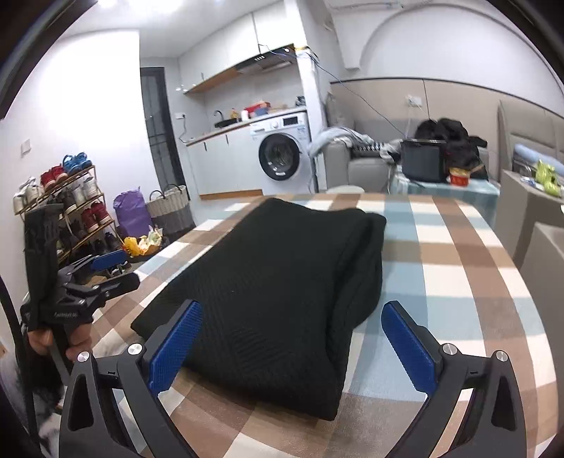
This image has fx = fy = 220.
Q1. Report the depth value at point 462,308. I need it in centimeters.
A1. 19.9 centimeters

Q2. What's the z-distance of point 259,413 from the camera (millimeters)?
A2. 148 millimeters

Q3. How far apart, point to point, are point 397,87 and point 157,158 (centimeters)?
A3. 355.1 centimeters

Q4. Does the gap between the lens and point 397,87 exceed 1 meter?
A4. Yes

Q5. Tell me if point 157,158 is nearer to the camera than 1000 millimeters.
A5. No

